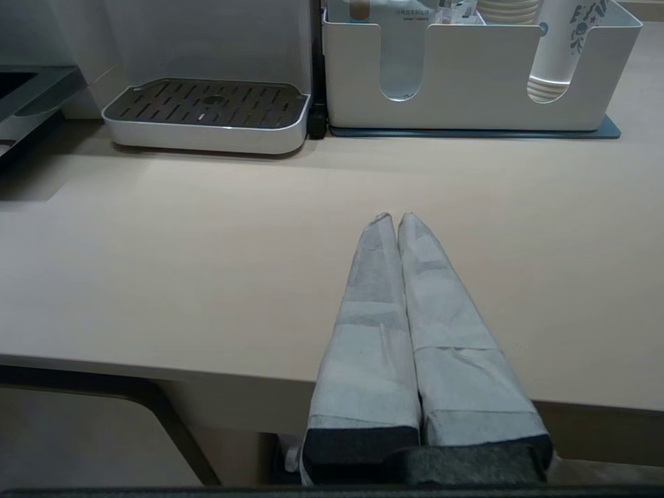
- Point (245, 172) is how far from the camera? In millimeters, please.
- 412 mm, roughly.
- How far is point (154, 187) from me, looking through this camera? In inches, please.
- Close to 15.7 in.
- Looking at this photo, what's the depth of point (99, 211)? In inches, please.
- Roughly 14.9 in.
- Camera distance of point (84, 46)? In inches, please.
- Its depth is about 17.1 in.
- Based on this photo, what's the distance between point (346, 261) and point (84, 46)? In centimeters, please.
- Just about 33.2 cm.
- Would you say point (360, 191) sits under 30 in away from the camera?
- Yes
